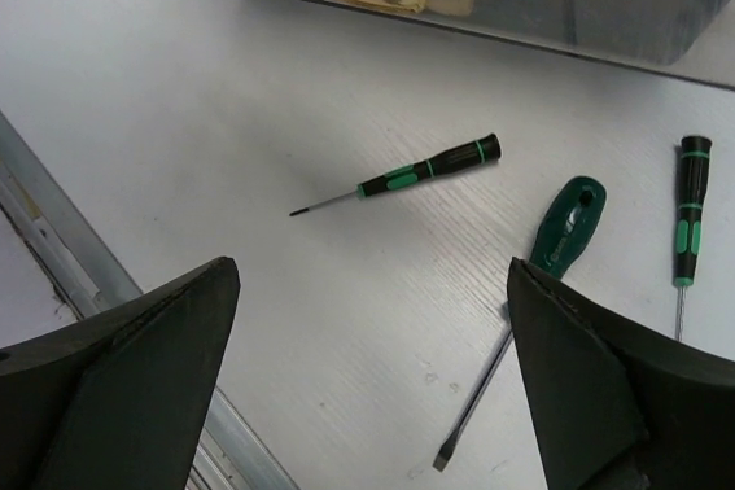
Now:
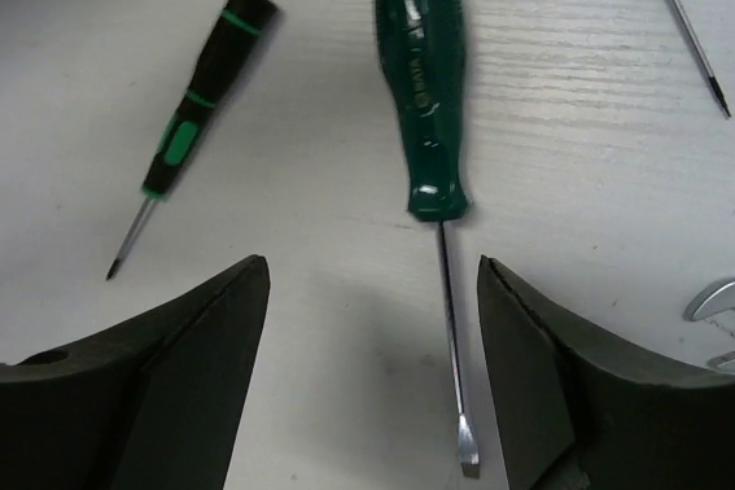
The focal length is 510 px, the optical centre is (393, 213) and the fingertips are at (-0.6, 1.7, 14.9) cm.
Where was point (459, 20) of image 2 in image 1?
[589, 235]
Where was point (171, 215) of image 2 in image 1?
[358, 209]
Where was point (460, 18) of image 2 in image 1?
[590, 235]
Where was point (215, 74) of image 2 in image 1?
[448, 164]
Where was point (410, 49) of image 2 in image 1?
[562, 231]
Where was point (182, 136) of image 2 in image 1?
[406, 178]
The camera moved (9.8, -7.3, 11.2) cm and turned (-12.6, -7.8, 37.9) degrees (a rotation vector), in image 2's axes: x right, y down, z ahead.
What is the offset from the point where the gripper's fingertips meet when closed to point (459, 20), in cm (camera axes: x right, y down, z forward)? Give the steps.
In image 1: (589, 235)
Lens distortion: small
Corrected for the turn = (589, 235) rotated by (12.6, 7.8, -37.9) degrees = (610, -36)
Disparity in x = 610 − 459 = 151 px
Pixels from centre = 610 − 393 = 217 px
Depth = (focal length × move right − pixels from centre × move ahead) ÷ disparity = (510 × 9.8 − 217 × 11.2) ÷ 151 = (4998 − 2430.4) ÷ 151 = 2567.6 ÷ 151 = 17.0 cm
Right of the camera = (x − centre x) × depth ÷ focal length = (459 − 393) × 17.0 ÷ 510 = 2.2 cm
Down from the camera = (y − centre y) × depth ÷ focal length = (20 − 213) × 17.0 ÷ 510 = -6.4 cm
From the fingertips = (right, down, depth) − fingertips = (2.2, -6.4, 17.0) − (-0.6, 1.7, 14.9) = (2.8, -8.1, 2.1) cm
If I closed now, would that point be between the fingertips? no
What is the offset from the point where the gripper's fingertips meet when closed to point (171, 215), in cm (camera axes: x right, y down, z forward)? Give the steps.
In image 1: (358, 209)
Lens distortion: small
Corrected for the turn = (358, 209) rotated by (12.6, 7.8, -37.9) degrees = (391, 104)
Disparity in x = 391 − 171 = 220 px
Pixels from centre = 391 − 393 = -2 px
Depth = (focal length × move right − pixels from centre × move ahead) ÷ disparity = (510 × 9.8 − (-2) × 11.2) ÷ 220 = (4998 − (-22.4)) ÷ 220 = 5020.4 ÷ 220 = 22.8 cm
Right of the camera = (x − centre x) × depth ÷ focal length = (171 − 393) × 22.8 ÷ 510 = -9.9 cm
Down from the camera = (y − centre y) × depth ÷ focal length = (215 − 213) × 22.8 ÷ 510 = 0.1 cm
From the fingertips = (right, down, depth) − fingertips = (-9.9, 0.1, 22.8) − (-0.6, 1.7, 14.9) = (-9.3, -1.6, 7.9) cm
If I closed now, would that point be between the fingertips? no
